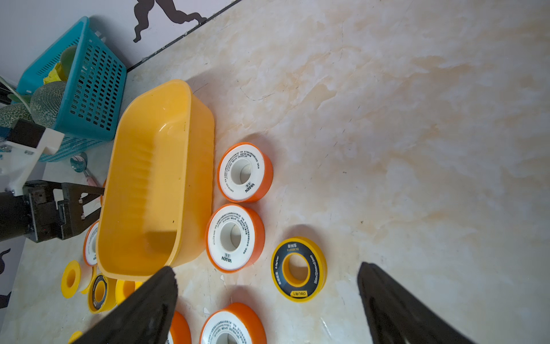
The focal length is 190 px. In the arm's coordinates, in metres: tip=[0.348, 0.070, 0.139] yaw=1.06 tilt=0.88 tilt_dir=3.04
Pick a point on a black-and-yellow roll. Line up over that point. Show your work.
Black-and-yellow roll: at (298, 290)
Spot straight below the gripper: (319, 256)
Gap right in the image ≈ -0.023 m
Gap up in the image ≈ -0.030 m
Image right, in the arm's axes = (cos(yaw), sin(yaw)) = (cos(1.06), sin(1.06)) = (0.489, 0.872)
Image up, in the arm's axes = (-sin(yaw), cos(yaw)) = (-0.872, 0.489)
Move = gap right · image right + gap up · image up = -0.023 · (0.489, 0.872) + (-0.030) · (-0.872, 0.489) = (0.015, -0.035) m
New position = tip + move = (0.348, 0.070) + (0.015, -0.035) = (0.363, 0.035) m
Length of the move = √(0.015² + (-0.035)²) = 0.038 m
Lined up to begin with (within 0.02 m)? 0.038 ≥ 0.02, so no
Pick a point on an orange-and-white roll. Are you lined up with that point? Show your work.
Orange-and-white roll: at (245, 188)
Spot straight below the gripper: (319, 256)
Gap right in the image ≈ -0.083 m
Gap up in the image ≈ 0.070 m
Image right, in the arm's axes = (cos(yaw), sin(yaw)) = (cos(1.06), sin(1.06)) = (0.489, 0.872)
Image up, in the arm's axes = (-sin(yaw), cos(yaw)) = (-0.872, 0.489)
Move = gap right · image right + gap up · image up = -0.083 · (0.489, 0.872) + 0.070 · (-0.872, 0.489) = (-0.102, -0.038) m
New position = tip + move = (0.348, 0.070) + (-0.102, -0.038) = (0.246, 0.032) m
Length of the move = √((-0.102)² + (-0.038)²) = 0.109 m
Lined up (within 0.02 m)? 0.109 ≥ 0.02, so no
